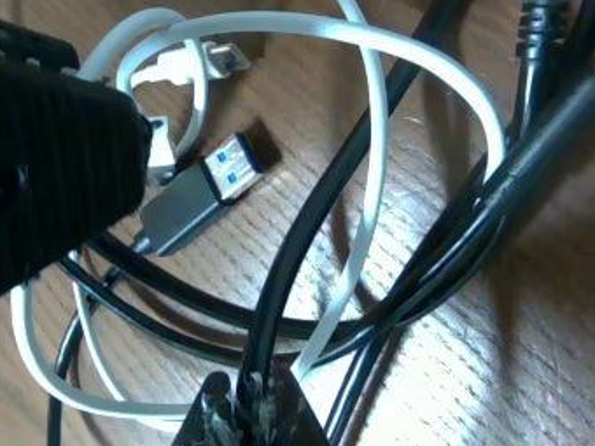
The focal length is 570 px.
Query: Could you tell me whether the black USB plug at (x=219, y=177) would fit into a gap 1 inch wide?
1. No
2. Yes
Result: 2. Yes
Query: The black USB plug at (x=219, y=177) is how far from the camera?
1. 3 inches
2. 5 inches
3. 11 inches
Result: 2. 5 inches
